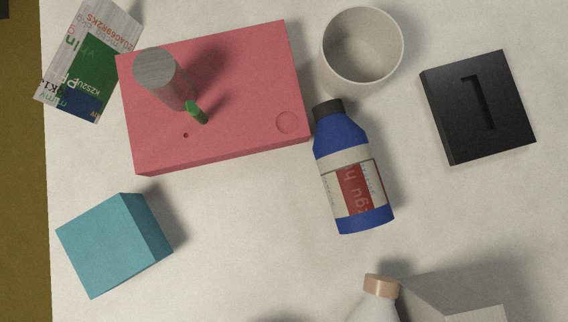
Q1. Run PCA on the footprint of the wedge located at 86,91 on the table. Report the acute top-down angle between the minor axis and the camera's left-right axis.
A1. 24°

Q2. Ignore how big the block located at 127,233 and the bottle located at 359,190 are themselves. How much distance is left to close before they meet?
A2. 6.3 inches

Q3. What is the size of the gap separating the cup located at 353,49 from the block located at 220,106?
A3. 0.9 inches

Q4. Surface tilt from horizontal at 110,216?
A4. 0°

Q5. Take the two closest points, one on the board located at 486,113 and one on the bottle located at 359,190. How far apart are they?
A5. 3.2 inches

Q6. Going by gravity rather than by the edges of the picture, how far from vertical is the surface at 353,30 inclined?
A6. 3°

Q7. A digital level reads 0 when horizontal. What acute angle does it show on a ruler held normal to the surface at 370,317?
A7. 48°

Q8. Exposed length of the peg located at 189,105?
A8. 1.8 inches

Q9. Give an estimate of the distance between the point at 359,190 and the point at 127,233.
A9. 8.0 inches

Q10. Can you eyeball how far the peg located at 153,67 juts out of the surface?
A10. 2.6 inches

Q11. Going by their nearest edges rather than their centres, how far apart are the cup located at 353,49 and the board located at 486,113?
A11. 1.5 inches

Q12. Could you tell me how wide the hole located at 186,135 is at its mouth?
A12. 0.2 inches

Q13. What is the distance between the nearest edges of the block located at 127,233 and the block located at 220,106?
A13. 0.7 inches

